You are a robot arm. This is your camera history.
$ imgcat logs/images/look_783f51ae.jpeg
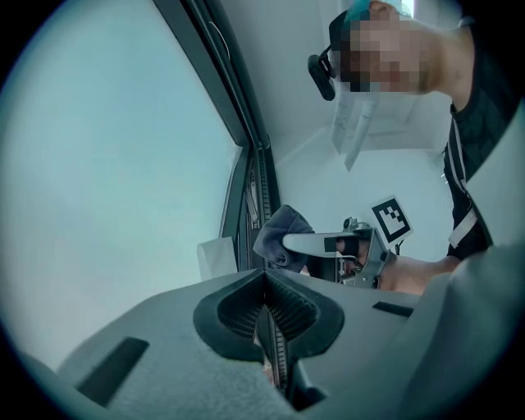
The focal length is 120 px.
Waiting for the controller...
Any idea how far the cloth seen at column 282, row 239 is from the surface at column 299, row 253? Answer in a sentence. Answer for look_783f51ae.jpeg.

That's roughly 34 mm.

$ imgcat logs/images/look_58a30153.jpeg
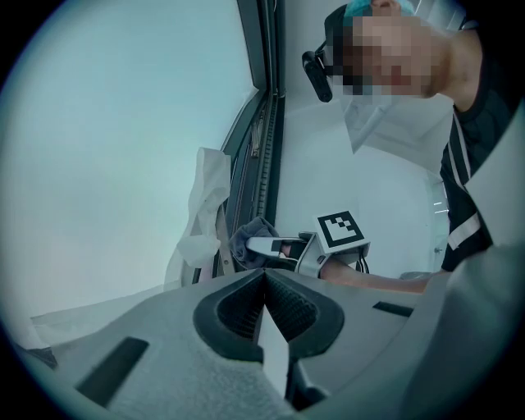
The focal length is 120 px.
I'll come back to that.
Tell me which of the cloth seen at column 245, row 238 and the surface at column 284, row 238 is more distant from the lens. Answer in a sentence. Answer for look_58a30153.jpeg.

The farther one is the cloth seen at column 245, row 238.

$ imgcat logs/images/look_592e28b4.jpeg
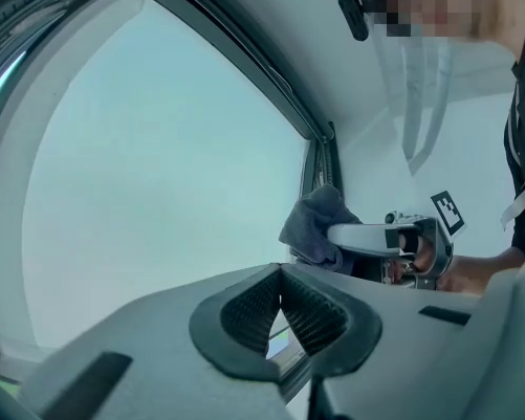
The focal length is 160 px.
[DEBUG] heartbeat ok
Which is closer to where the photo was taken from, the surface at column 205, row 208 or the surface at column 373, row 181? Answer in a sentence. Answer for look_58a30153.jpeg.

The surface at column 205, row 208 sits closer.

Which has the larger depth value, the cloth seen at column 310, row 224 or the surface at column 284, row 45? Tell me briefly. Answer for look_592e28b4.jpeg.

The surface at column 284, row 45, I'd say.

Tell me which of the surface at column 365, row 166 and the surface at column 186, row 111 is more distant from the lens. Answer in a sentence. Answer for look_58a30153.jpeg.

That would be the surface at column 365, row 166.

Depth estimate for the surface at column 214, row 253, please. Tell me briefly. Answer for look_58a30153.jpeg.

Maybe 241 mm.

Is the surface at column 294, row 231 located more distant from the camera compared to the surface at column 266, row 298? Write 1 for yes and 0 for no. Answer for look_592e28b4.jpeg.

1

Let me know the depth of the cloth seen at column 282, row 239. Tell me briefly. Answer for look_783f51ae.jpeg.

Estimated at 180 mm.

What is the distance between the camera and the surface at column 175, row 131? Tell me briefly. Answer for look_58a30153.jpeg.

Estimated at 178 mm.

